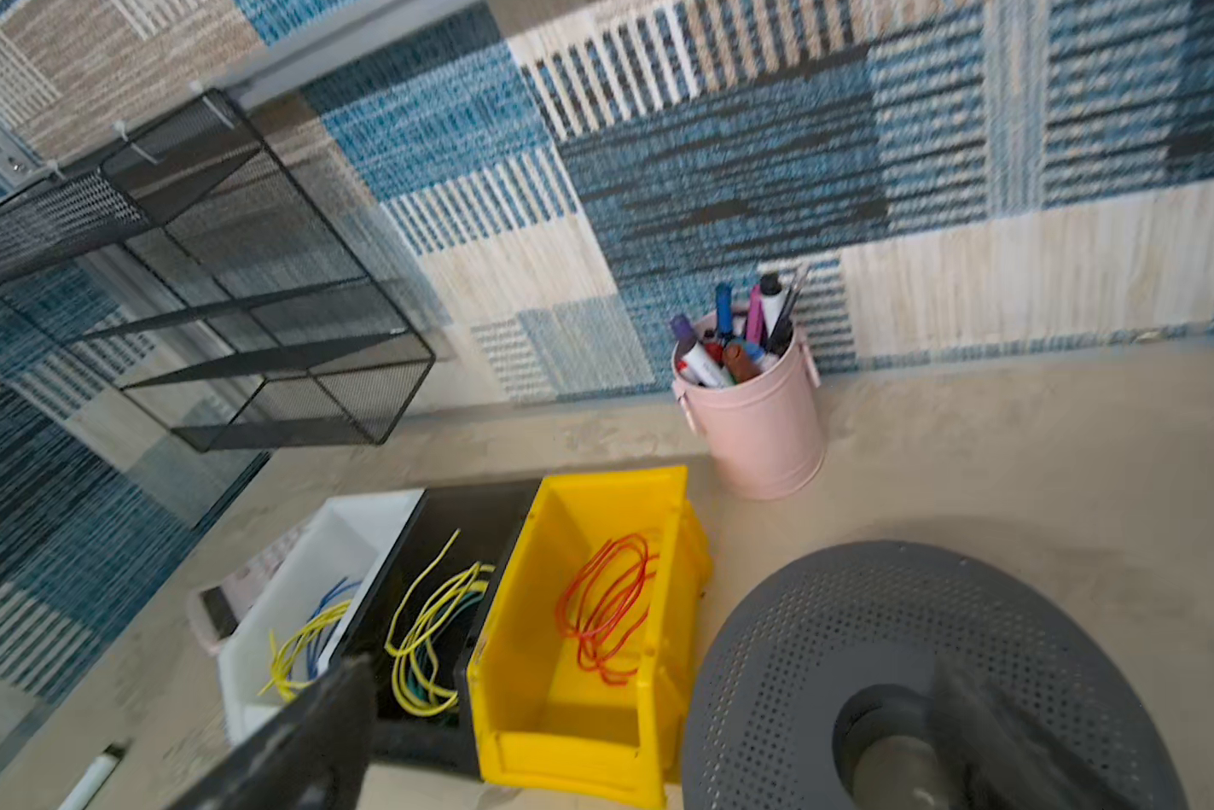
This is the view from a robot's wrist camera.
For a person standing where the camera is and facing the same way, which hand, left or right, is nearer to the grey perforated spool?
right
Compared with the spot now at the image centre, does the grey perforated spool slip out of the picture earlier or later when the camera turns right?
later
